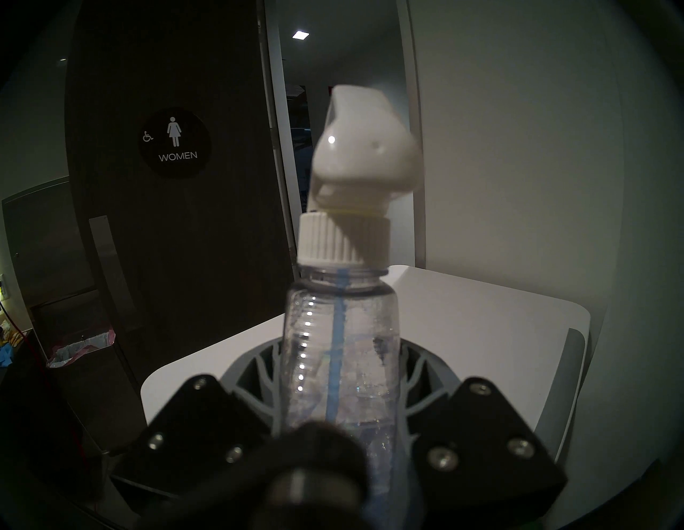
the door sign depth (cm): 99.4
lens-to-spot at pixel (350, 49) distance (cm): 250.1
